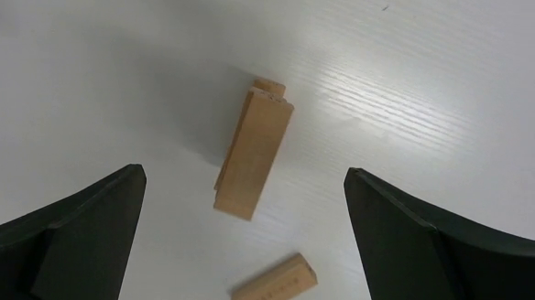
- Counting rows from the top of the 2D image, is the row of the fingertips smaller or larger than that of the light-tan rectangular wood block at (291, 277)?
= smaller
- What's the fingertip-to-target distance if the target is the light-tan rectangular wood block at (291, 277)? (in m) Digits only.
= 0.190
